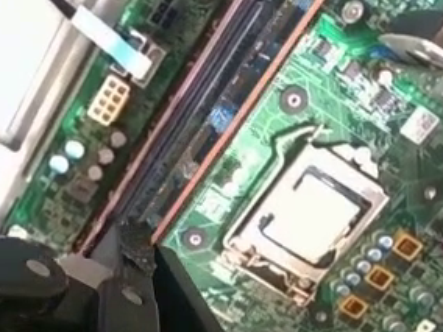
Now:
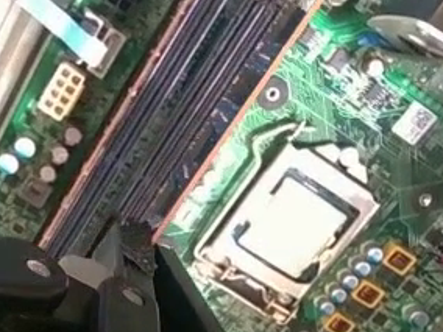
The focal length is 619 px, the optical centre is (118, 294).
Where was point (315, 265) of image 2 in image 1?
[332, 252]
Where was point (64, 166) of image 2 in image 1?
[110, 165]
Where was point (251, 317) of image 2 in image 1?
[274, 300]
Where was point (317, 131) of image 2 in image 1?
[334, 133]
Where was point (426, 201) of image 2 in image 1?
[431, 194]
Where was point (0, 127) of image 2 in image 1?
[50, 131]
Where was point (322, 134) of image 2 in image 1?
[338, 136]
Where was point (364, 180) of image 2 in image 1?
[375, 175]
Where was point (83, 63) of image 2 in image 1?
[128, 74]
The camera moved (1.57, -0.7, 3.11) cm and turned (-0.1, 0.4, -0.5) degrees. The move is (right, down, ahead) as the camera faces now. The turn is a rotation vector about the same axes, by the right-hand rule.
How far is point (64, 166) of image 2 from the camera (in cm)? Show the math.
In image 1: (110, 165)
Lens distortion: small
Without the rotation = (110, 165) rotated by (0.1, -0.4, 0.5) degrees = (107, 164)
Parallax in x = 107 - 64 = 43 px
Pixels from centre = 107 - 118 = -11 px
Depth = (focal length × move right - pixels from centre × move ahead) / parallax = (619 × 1.57 - (-11) × 3.11) / 43 = (971.83 - (-34.21)) / 43 = 1006.04 / 43 = 23.4 cm
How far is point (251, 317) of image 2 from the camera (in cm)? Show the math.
In image 1: (274, 300)
Lens distortion: small
Without the rotation = (274, 300) rotated by (0.1, -0.4, 0.5) degrees = (269, 300)
Parallax in x = 269 - 251 = 18 px
Pixels from centre = 269 - 118 = 151 px
Depth = (focal length × move right - pixels from centre × move ahead) / parallax = (619 × 1.57 - 151 × 3.11) / 18 = (971.83 - 469.61) / 18 = 502.22 / 18 = 27.9 cm
